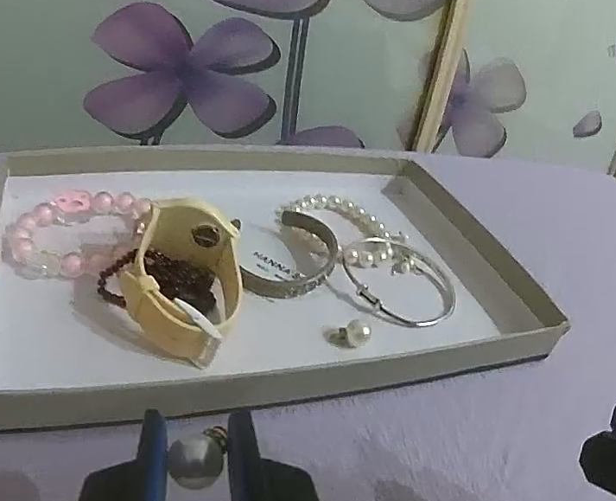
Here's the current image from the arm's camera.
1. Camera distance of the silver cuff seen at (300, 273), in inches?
11.6
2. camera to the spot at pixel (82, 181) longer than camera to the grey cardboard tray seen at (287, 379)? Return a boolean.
True
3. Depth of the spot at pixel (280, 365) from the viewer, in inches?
9.2
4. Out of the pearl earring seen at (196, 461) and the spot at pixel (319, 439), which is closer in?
pearl earring seen at (196, 461)
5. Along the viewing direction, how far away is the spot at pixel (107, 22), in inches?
23.9
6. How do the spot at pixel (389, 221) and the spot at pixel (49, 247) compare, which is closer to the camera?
spot at pixel (49, 247)
